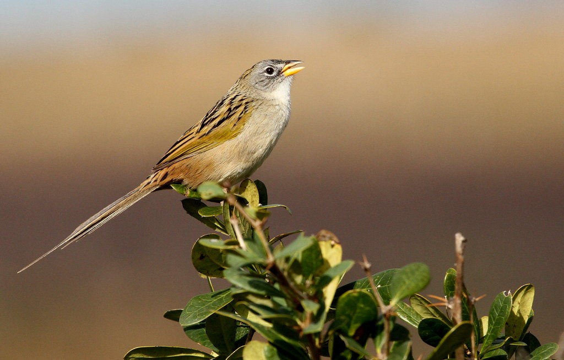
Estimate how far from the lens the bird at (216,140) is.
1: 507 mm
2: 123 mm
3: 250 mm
1
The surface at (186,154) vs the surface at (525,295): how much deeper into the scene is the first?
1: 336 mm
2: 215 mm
2
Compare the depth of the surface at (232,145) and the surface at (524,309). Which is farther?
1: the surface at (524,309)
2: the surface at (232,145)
2
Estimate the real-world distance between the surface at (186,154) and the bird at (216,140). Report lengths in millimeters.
17 mm
